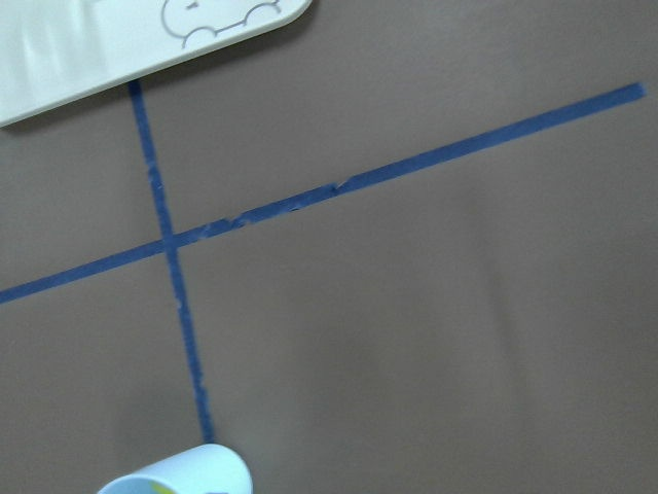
Question: Measure how far point 454,445 and point 378,214 are from each other. (in inches) No need to be exact.
Answer: 6 inches.

Question: Looking at this photo, what's the depth of point 378,214 in inches? No need to be exact.
Answer: 12 inches.

Question: In terms of distance to the camera, which is greater: point 44,178 or point 517,84?
Answer: Point 44,178.

Question: In this picture, how far from the camera is point 626,252 in inches? No need to be exact.
Answer: 11 inches.

Question: Taking point 585,359 as the reference, how far behind it is point 205,114 in depth in inches? No need to be exact.
Answer: 3 inches.

Question: What's the 3D distance point 585,359 to point 44,178 in inches? No need to be exact.
Answer: 16 inches.

Question: Find the depth of point 454,445. (in inches) No need to be exact.
Answer: 12 inches.

